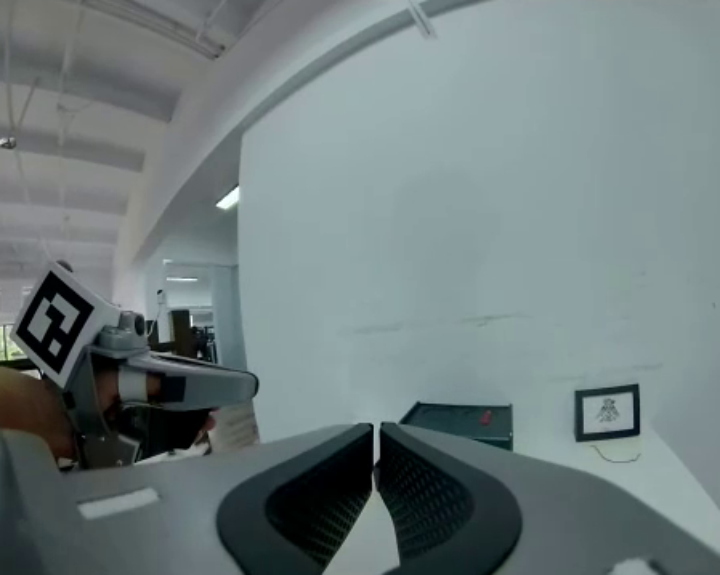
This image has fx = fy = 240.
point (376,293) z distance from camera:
659 mm
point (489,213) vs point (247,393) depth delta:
324 mm
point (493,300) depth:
493 mm
